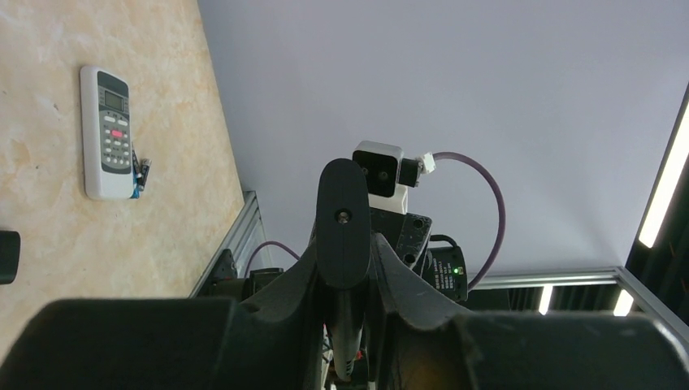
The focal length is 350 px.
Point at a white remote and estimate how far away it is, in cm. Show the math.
Position in the image: (106, 127)
Edges: (103, 70), (110, 199)
Apparent size = sqrt((110 - 103)^2 + (199 - 70)^2) = 129 px
Physical size ≈ 13.2 cm
Depth = focal length * physical size / apparent size = 350 * 13.2 / 129 = 35.8 cm
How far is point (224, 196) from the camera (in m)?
0.681
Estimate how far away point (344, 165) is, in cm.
10.3
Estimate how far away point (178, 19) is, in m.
0.540
